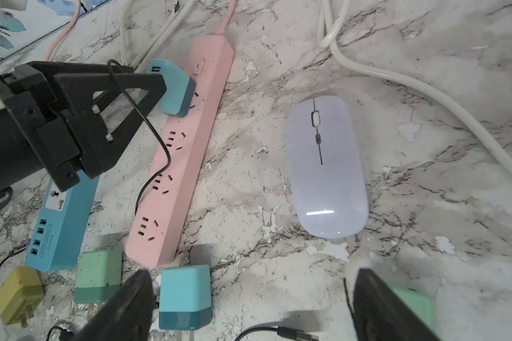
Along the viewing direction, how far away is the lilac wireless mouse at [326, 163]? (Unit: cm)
approximately 21.7 centimeters
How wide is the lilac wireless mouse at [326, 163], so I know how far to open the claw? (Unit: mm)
approximately 57 millimeters
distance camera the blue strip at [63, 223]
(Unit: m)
approximately 0.311 meters
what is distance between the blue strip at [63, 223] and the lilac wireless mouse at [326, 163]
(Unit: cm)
approximately 29.6 centimeters
